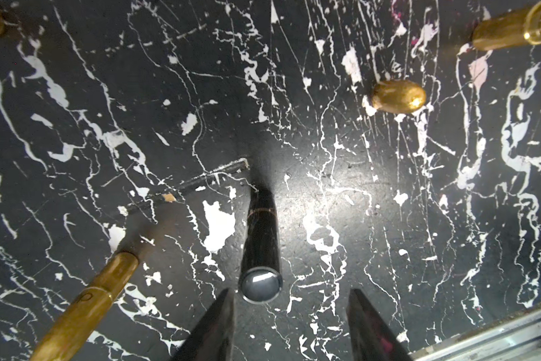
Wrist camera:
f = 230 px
The gripper needs to line up with the closed gold lipstick seen at (81, 312); what side-to-side move does that take in cm? Roughly is fine. Write numbers in words.
Left by twelve centimetres.

How far from the camera would you say the closed gold lipstick seen at (81, 312) is in cm? Roughly is fine. Write numbers in words.
Thirteen centimetres.

In the gripper frame, where vertically is the closed gold lipstick seen at (81, 312) compared with the gripper's line of pointing in cm? Roughly is fine. Write numbers in words.
Down by four centimetres.

